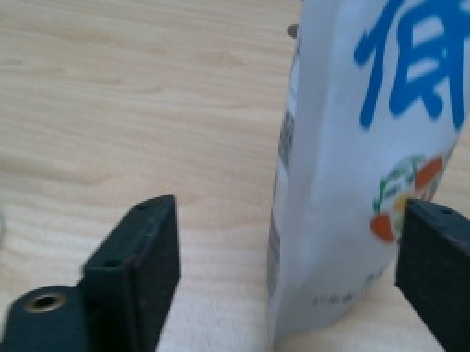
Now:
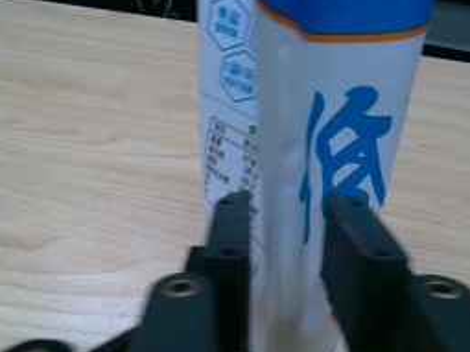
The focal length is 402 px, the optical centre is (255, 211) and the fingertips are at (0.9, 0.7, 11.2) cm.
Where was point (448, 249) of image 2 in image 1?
out of view
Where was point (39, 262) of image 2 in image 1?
[98, 196]
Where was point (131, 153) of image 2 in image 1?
[177, 103]
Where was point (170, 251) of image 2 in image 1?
[226, 190]
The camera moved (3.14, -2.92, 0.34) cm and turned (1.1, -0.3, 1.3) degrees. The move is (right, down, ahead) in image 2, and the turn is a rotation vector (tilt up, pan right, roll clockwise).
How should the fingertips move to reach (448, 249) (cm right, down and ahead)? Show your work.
In image 1: out of view, so can't triangulate
Estimated depth ≈ 23.2 cm
Right of the camera = (x - centre x) · depth / focal length = (448 - 255) · 23.2 / 402 = 11.1 cm
Down from the camera = (y - centre y) · depth / focal length = (249 - 211) · 23.2 / 402 = 2.2 cm
From the fingertips = (right, down, depth) - fingertips = (11.1, 2.2, 23.2) - (0.9, 0.7, 11.2) = (10.2, 1.5, 12.0) cm
Between the fingers? no
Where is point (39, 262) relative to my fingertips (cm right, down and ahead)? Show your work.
In image 1: (98, 196)
Lens distortion: small
With the camera's turn undone = (98, 196) rotated by (-1.1, 0.3, -1.3) degrees = (100, 207)
Disparity in x = 100 - 39 = 61 px
Pixels from centre = 100 - 255 = -155 px
Depth = (focal length · move right - pixels from centre · move ahead) / disparity = (402 · 3.14 - (-155) · 0.34) / 61 = (1262.28 - (-52.7)) / 61 = 1314.98 / 61 = 21.6 cm
Right of the camera = (x - centre x) · depth / focal length = (39 - 255) · 21.6 / 402 = -11.6 cm
Down from the camera = (y - centre y) · depth / focal length = (262 - 211) · 21.6 / 402 = 2.7 cm
From the fingertips = (right, down, depth) - fingertips = (-11.6, 2.7, 21.6) - (0.9, 0.7, 11.2) = (-12.5, 2.0, 10.4) cm
Between the fingers? no
